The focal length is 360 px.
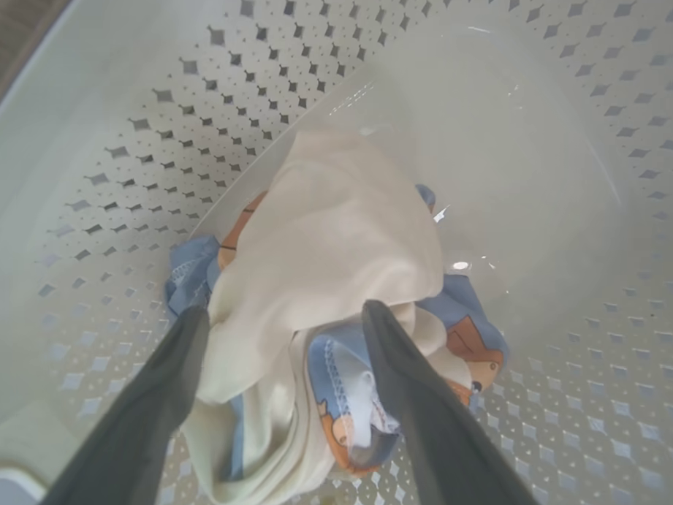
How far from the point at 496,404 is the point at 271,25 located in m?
0.212

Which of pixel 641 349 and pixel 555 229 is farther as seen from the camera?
pixel 555 229

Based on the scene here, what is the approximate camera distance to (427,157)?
0.231 meters

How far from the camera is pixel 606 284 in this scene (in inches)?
8.01

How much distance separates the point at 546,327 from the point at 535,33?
5.98 inches

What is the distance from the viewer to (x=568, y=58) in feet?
0.589

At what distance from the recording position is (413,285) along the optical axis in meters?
0.127

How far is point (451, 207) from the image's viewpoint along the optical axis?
0.770 feet

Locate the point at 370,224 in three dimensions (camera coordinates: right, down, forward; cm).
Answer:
(1.1, -0.9, 12.5)

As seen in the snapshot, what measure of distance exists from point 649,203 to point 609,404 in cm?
10.0

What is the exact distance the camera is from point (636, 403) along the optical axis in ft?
0.496

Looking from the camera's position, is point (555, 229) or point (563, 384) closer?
point (563, 384)

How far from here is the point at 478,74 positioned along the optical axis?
0.687 feet

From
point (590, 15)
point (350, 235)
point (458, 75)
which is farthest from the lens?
point (458, 75)

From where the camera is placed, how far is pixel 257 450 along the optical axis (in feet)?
0.367

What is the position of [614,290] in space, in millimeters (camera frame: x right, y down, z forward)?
(143, 20, 198)

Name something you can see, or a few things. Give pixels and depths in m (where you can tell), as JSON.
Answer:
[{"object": "basket", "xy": [48, 175]}, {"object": "clothes", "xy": [333, 234], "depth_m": 0.121}]

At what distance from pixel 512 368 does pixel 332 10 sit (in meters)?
0.204
